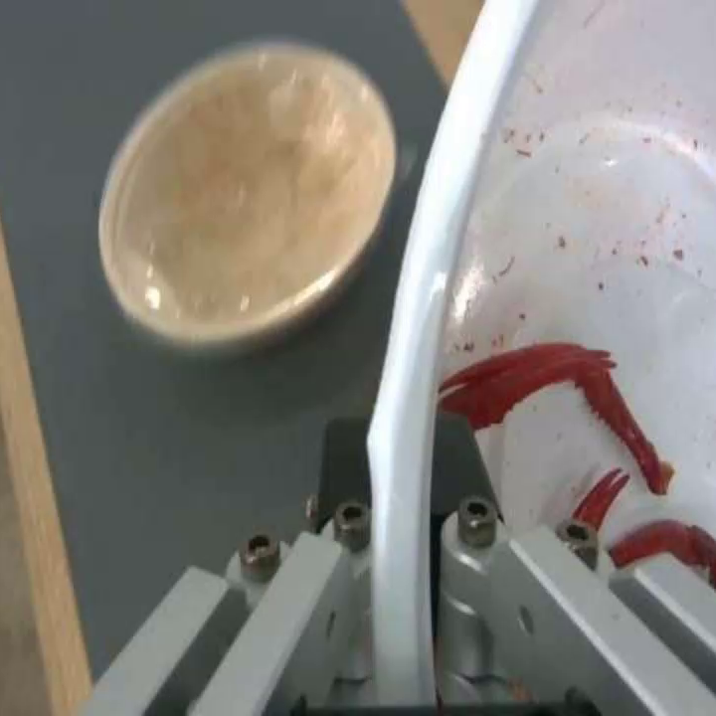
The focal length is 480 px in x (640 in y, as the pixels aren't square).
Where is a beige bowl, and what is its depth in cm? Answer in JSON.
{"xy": [243, 189], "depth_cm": 36.1}
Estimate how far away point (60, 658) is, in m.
0.260
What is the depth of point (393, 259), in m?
0.386
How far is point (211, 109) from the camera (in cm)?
33.9
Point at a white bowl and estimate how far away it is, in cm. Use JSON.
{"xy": [667, 198], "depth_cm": 16.4}
